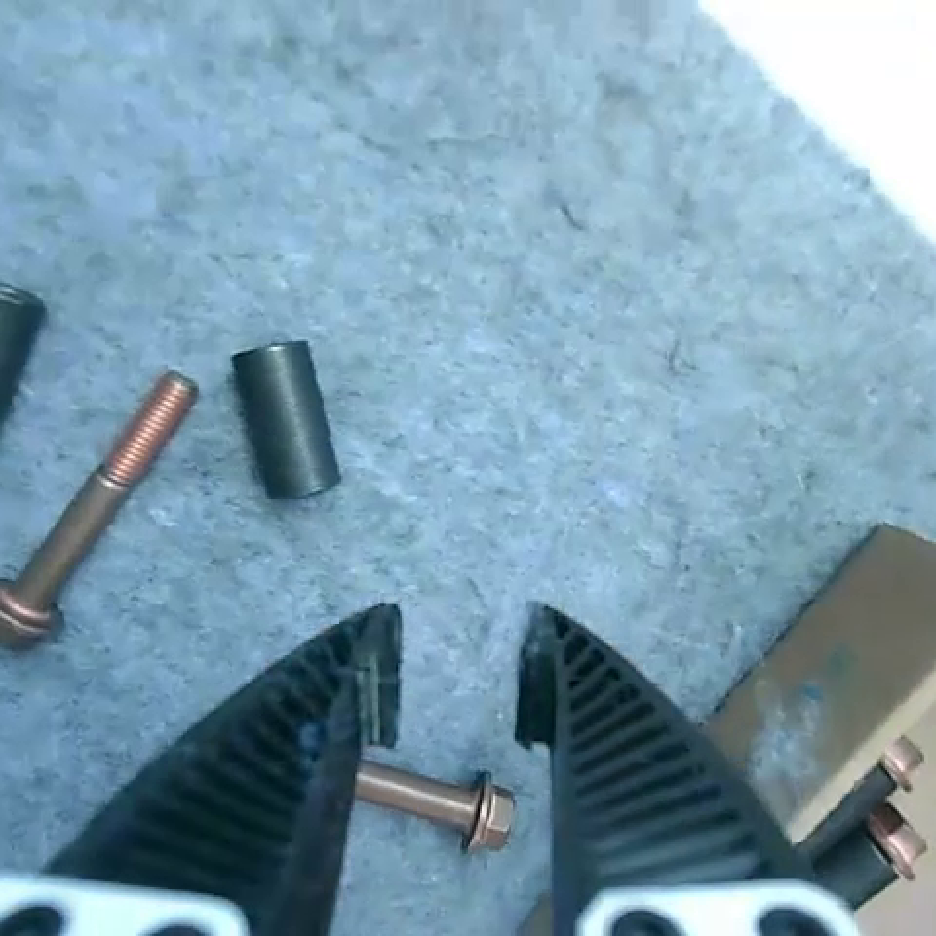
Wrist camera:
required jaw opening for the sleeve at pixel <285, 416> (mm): 19
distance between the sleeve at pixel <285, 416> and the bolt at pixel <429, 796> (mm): 102
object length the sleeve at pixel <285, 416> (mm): 35
